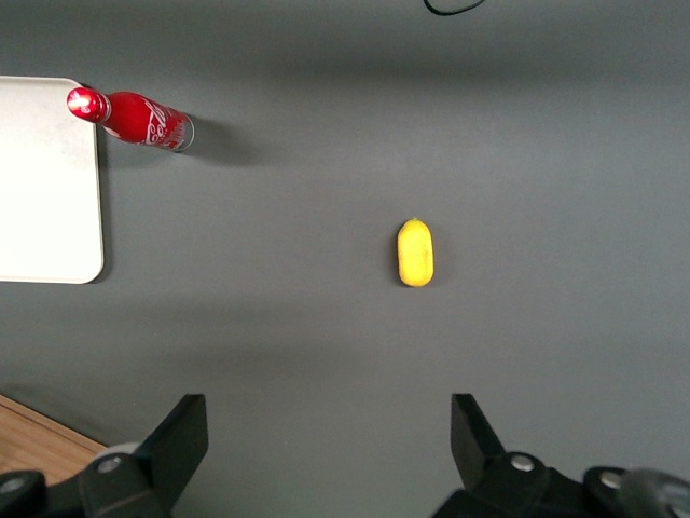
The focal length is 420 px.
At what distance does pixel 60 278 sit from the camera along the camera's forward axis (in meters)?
0.569

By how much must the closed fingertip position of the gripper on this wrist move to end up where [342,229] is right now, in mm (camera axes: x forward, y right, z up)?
(404, -1, 94)

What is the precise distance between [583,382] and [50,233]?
77.4cm

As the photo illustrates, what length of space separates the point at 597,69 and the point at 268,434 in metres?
0.667

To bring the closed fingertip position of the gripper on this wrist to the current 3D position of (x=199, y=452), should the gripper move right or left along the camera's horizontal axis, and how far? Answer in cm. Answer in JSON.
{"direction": "left", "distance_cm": 4.0}

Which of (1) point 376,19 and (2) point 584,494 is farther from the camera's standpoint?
(1) point 376,19

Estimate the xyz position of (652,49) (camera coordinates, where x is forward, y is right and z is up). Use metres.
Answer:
(0.525, 0.386, 0.268)

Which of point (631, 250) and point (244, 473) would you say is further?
point (244, 473)

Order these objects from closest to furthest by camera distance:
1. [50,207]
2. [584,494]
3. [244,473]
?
[584,494] < [50,207] < [244,473]

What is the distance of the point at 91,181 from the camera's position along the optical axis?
21.63 inches

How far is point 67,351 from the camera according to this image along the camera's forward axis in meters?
0.585

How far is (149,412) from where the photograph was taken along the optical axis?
1.966 feet

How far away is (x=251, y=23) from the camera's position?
20.47 inches

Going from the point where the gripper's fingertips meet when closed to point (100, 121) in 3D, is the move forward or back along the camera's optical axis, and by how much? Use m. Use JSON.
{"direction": "forward", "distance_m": 0.226}

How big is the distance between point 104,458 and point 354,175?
48.0cm

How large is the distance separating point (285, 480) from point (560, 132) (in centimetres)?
62.4

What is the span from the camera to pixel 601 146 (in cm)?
54.2

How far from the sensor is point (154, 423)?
0.602 metres

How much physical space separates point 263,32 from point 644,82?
0.492m

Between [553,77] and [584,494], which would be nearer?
[584,494]

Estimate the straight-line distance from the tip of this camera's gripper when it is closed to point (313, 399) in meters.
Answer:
0.467

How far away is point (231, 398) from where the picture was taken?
59.6 centimetres

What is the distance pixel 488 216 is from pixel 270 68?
13.54 inches

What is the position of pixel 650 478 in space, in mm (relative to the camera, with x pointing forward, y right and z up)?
(87, 64, -46)

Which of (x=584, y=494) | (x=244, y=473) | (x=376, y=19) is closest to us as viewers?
(x=584, y=494)

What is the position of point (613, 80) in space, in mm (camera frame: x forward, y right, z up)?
(530, 340, 231)

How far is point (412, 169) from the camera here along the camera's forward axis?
0.547m
